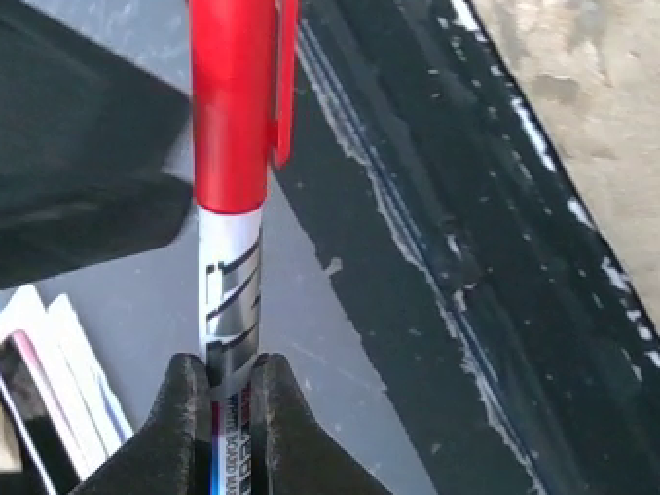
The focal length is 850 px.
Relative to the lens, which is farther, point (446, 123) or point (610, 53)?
point (446, 123)

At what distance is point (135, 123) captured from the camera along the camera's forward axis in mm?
104

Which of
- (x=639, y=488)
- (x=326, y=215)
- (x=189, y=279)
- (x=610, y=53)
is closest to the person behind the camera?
(x=610, y=53)

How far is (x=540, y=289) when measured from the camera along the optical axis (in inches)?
10.36

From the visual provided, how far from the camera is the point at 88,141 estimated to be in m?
0.102

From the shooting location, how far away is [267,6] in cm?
11.2

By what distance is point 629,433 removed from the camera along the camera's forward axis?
0.838ft

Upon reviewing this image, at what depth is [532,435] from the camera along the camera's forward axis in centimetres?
28.0

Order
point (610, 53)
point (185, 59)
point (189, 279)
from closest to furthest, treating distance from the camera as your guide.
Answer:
point (610, 53) → point (185, 59) → point (189, 279)

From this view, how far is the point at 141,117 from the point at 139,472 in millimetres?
43

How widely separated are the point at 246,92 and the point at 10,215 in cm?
3.6

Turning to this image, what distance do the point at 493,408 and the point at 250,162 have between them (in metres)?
0.190

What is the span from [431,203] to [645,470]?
0.103 meters

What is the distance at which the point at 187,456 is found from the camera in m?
0.095

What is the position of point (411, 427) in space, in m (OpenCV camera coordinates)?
(0.030, 0.068, 0.320)

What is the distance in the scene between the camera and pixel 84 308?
520mm

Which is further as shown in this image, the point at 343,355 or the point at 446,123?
the point at 343,355

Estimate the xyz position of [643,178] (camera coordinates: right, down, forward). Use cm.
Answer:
(8.1, -1.8, 23.0)

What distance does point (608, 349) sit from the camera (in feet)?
0.829

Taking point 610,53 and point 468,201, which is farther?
point 468,201

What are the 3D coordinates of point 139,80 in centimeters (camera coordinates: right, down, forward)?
(-2.4, -2.1, 10.4)

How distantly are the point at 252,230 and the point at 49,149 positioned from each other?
0.036m
